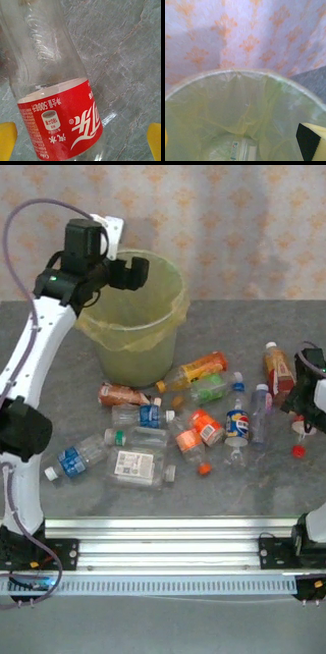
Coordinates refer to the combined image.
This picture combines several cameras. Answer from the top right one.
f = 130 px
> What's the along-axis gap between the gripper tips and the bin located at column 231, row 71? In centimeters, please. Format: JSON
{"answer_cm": 12.8}
